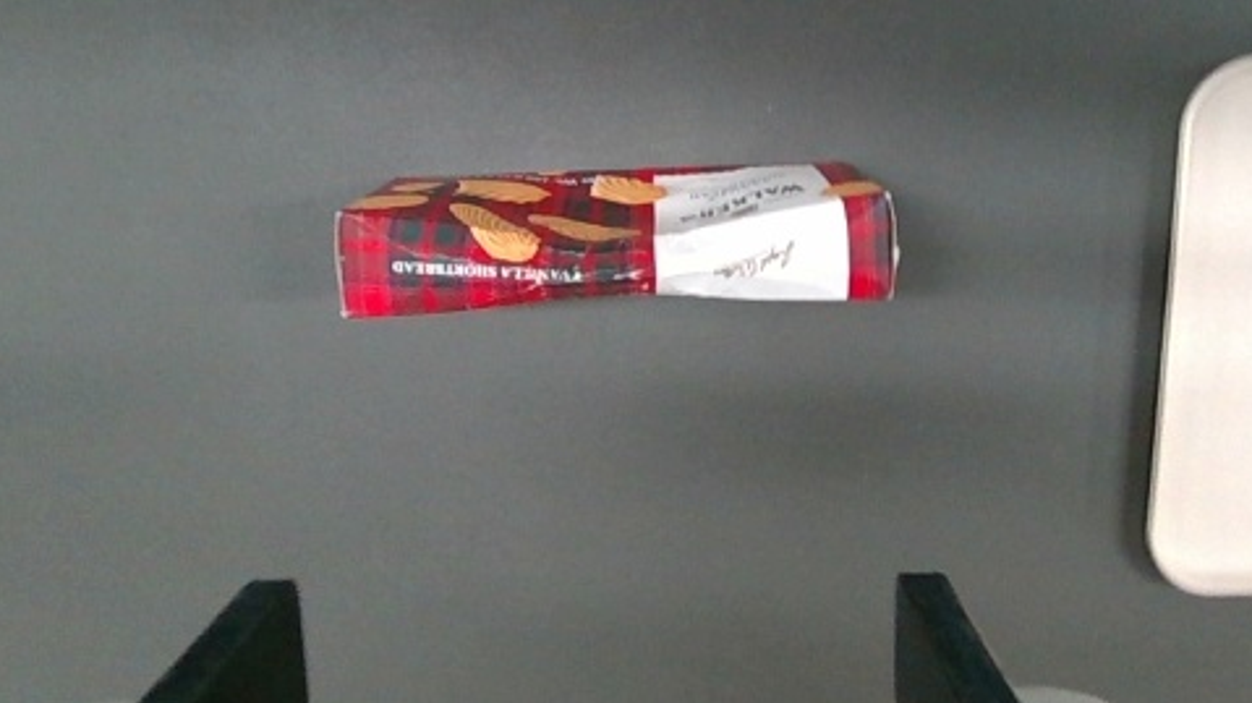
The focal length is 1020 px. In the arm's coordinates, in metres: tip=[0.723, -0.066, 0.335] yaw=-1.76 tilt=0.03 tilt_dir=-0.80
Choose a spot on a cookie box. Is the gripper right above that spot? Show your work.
Cookie box: pixel (612, 241)
Going straight down, the gripper lands at: (624, 278)
Gap right in the image ≈ -0.003 m
Gap up in the image ≈ 0.029 m
Image right, in the arm's axes = (cos(yaw), sin(yaw)) = (cos(-1.76), sin(-1.76)) = (-0.188, -0.982)
Image up, in the arm's axes = (-sin(yaw), cos(yaw)) = (0.982, -0.188)
Move = gap right * image right + gap up * image up = -0.003 * (-0.188, -0.982) + 0.029 * (0.982, -0.188) = (0.029, -0.003) m
Goal = tip + move = (0.723, -0.066) + (0.029, -0.003) = (0.752, -0.069) m
Distance to move = sqrt(0.029^2 + (-0.003)^2) = 0.029 m
Lined up (within 0.02 m)? 0.029 >= 0.02, so no
